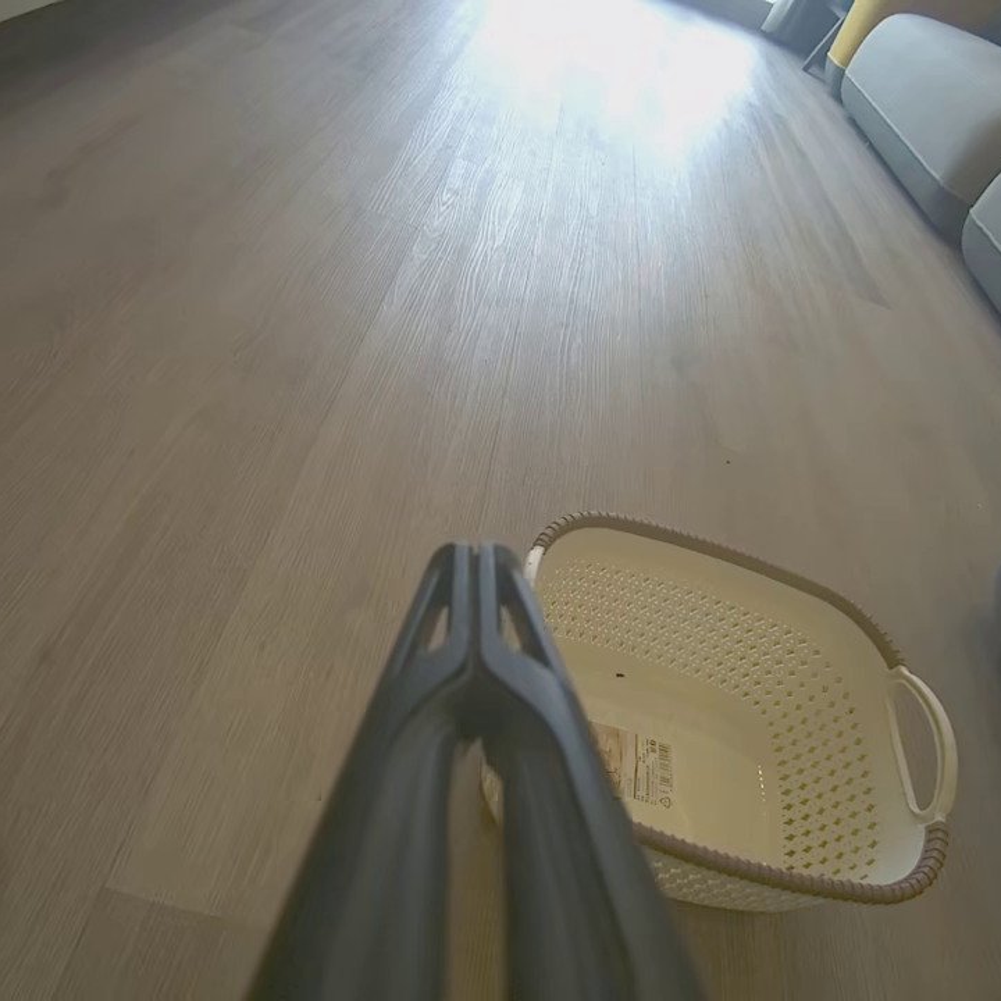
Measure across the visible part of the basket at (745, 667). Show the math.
Physical span ≈ 25.2 cm
Edge pixels: (692, 536), (839, 900)
Apparent span = √((839 - 692)² + (900 - 536)²) = 393 px
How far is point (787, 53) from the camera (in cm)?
288.2
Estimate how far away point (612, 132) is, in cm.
159.3
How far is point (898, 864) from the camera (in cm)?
41.4
